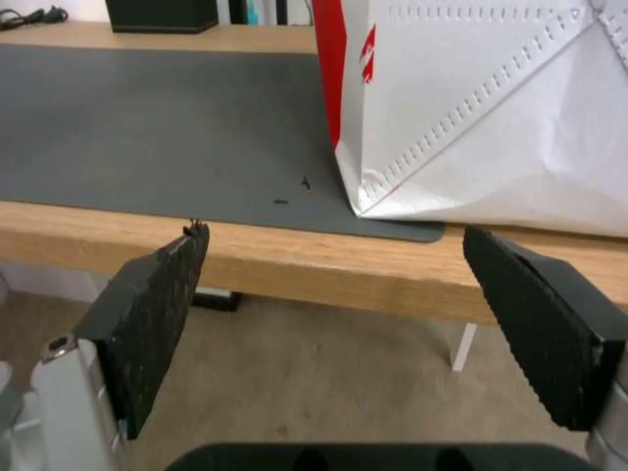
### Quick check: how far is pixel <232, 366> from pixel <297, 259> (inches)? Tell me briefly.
Pixel <297, 259> lies at a distance from pixel <232, 366> of about 38.1 in.

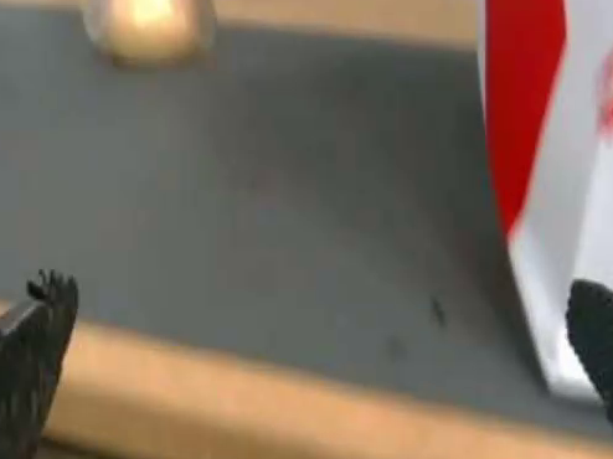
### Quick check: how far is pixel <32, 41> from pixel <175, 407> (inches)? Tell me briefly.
Pixel <175, 407> lies at a distance from pixel <32, 41> of about 16.1 in.

